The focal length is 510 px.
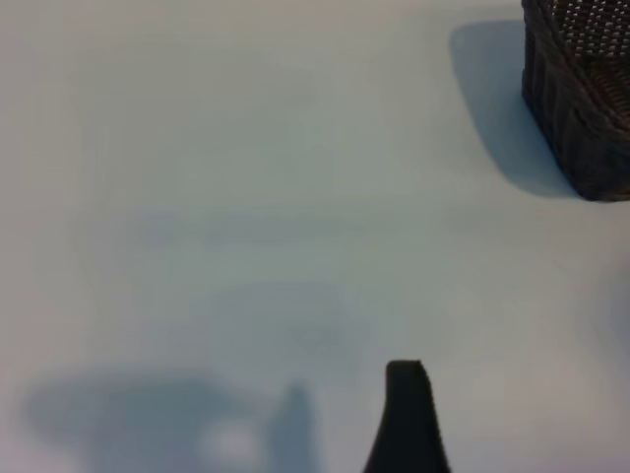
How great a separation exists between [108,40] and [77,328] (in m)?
0.246

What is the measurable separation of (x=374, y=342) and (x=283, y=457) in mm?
78

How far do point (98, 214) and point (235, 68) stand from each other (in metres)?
0.160

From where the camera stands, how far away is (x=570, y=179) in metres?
0.353

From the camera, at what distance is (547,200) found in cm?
35.5

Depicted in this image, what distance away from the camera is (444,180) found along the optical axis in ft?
1.176

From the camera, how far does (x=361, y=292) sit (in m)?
0.307

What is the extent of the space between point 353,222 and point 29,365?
0.202 metres

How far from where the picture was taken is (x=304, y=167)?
35.7cm

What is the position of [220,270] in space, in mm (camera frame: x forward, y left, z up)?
(310, 61, -29)

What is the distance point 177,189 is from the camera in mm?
340

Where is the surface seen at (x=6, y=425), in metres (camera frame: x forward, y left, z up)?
(0.255, 0.157, -0.100)

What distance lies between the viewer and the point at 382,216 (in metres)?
0.339

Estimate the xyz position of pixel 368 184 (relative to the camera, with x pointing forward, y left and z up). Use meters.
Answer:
(0.352, -0.033, 0.027)

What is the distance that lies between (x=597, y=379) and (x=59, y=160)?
361 mm

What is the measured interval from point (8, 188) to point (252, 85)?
0.184 meters

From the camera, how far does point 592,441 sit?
0.268 meters

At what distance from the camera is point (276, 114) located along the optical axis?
0.382 m

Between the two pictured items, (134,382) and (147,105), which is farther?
(147,105)
